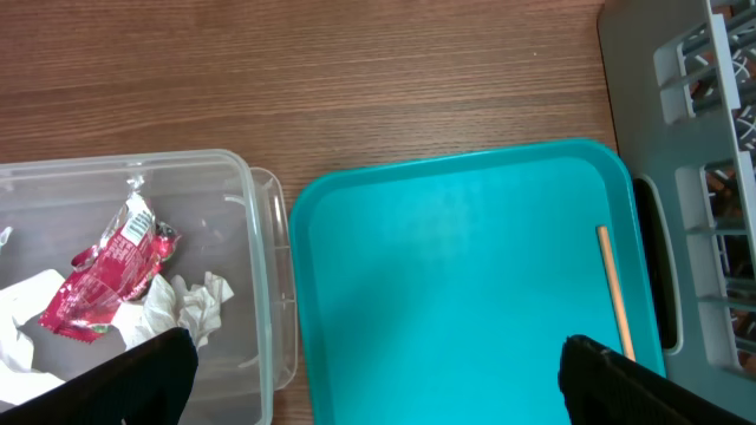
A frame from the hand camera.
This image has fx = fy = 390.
Operator: how far in front of the tool tip is the red wrapper at pixel (112,266), along the approach
Answer in a sentence.
Robot: In the pointing direction, the distance still to close between the jaws and the red wrapper at pixel (112,266) is 7.0 inches.
Operator: If you want to line up with the red wrapper at pixel (112,266), is it a left or a right move? Answer in a sentence.
Robot: Horizontally, the red wrapper at pixel (112,266) is offset from the gripper to the left.
